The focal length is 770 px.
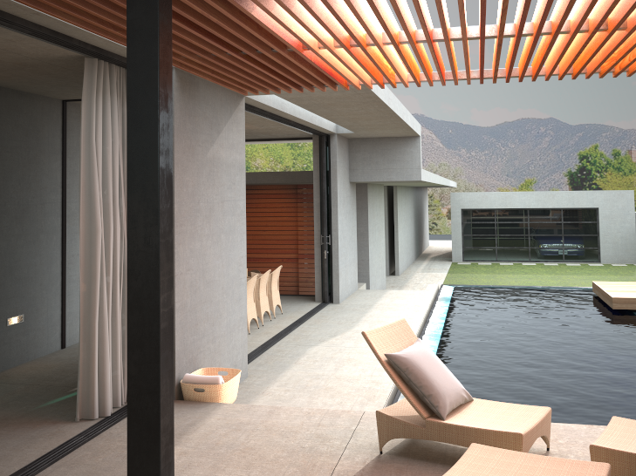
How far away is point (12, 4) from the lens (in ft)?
14.5

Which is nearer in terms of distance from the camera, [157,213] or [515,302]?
[157,213]

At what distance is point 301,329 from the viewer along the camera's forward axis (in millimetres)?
12228

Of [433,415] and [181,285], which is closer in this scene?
[433,415]

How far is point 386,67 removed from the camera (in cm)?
637

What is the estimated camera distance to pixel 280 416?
6487mm

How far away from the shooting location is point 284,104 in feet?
35.5

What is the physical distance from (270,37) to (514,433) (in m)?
2.94

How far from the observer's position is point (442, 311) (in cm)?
1405

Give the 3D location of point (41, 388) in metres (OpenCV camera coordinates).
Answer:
(-2.59, 1.40, 7.29)

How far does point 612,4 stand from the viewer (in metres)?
4.05

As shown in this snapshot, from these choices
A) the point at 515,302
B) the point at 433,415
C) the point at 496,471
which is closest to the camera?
the point at 496,471

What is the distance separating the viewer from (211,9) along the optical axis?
13.4ft

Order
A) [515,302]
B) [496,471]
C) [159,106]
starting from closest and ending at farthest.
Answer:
1. [159,106]
2. [496,471]
3. [515,302]

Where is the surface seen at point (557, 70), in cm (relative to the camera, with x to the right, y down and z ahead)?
(208, -146, 673)

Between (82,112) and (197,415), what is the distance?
8.74 ft

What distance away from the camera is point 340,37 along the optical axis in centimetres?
484

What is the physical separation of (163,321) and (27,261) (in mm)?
6276

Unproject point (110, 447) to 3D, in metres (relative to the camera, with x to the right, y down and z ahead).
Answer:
(-1.50, 1.50, 5.69)

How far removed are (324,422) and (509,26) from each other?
335 cm

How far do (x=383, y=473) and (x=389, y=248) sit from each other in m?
21.4

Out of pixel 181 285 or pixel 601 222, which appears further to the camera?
pixel 601 222

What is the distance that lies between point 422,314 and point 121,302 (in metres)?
7.85
